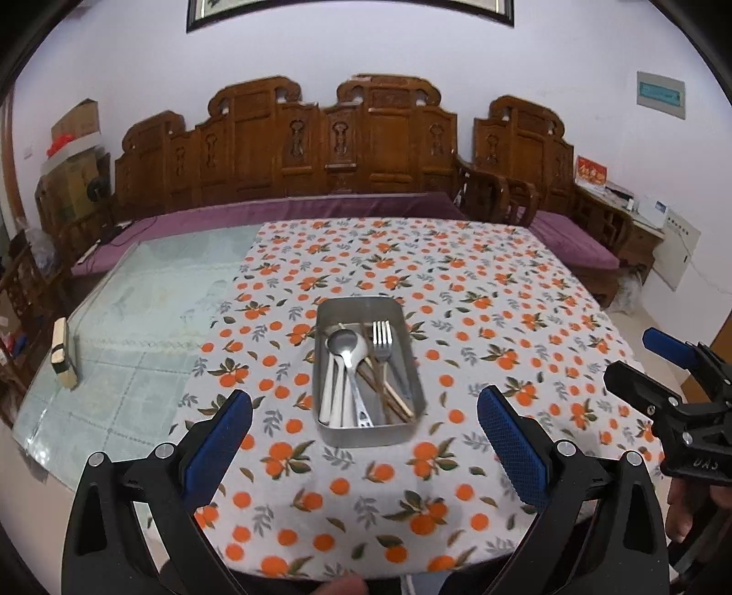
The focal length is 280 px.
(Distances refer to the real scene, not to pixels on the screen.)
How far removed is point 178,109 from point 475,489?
197.7 centimetres

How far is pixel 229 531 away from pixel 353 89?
5.287 ft

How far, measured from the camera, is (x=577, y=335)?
433 millimetres

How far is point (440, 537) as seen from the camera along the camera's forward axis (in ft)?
0.698

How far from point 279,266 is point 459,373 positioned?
42.7cm

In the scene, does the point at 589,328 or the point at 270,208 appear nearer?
the point at 589,328

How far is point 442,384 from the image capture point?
36.7 centimetres

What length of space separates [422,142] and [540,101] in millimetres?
829

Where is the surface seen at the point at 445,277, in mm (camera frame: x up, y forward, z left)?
(72, 564, -165)

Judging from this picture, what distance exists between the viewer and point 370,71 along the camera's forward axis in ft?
3.390

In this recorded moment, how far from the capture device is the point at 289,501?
0.243 meters

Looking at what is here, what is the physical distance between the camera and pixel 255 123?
1.135m

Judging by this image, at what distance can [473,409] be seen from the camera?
1.096 feet

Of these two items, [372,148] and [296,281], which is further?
[372,148]

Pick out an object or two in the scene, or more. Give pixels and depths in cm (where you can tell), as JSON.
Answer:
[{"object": "fork", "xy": [383, 334], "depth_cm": 41.0}, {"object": "metal tray", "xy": [326, 316], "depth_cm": 42.8}, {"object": "small wooden block", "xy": [62, 353]}, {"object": "carved wooden bench", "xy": [330, 156], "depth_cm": 124.3}, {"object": "orange-print tablecloth", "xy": [494, 293], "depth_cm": 52.7}]

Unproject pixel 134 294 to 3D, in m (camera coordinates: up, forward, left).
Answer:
(0.043, 0.523, 0.572)

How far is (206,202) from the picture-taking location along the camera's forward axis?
129.7cm

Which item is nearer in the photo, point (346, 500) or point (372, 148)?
point (346, 500)
